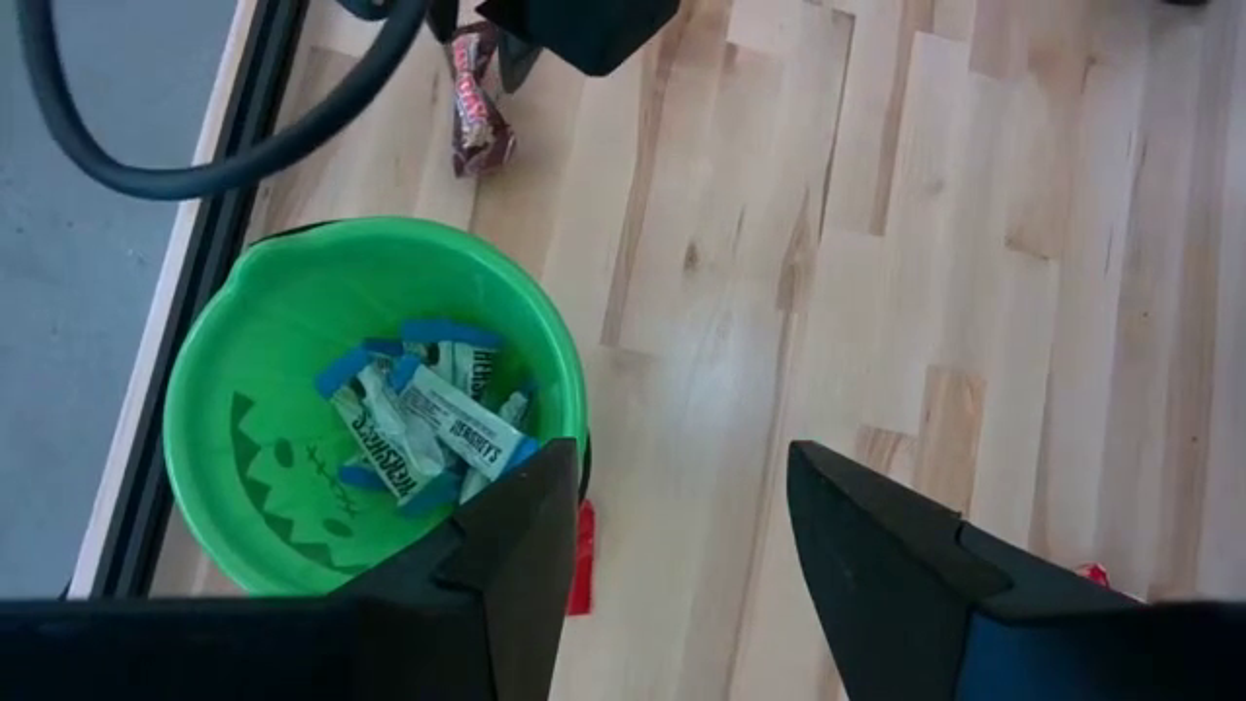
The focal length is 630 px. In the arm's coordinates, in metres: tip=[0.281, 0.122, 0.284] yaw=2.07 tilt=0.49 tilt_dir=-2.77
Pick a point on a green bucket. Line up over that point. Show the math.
Green bucket: at (326, 289)
Where the gripper would land: (617, 451)
Error right in the picture ≈ -0.140 m
Error up in the picture ≈ 0.076 m
Picture right, in the arm's axes = (cos(yaw), sin(yaw)) = (cos(2.07), sin(2.07)) = (-0.479, 0.878)
Picture up, in the arm's axes = (-sin(yaw), cos(yaw)) = (-0.878, -0.479)
Move = error right × picture right + error up × picture up = -0.140 × (-0.479, 0.878) + 0.076 × (-0.878, -0.479) = (0.000, -0.159) m
Goal = tip + move = (0.281, 0.122) + (0.000, -0.159) = (0.281, -0.037) m
Distance to move = √(0.000² + (-0.159)²) = 0.159 m
Lined up before moving (within 0.02 m)? 0.159 ≥ 0.02, so no
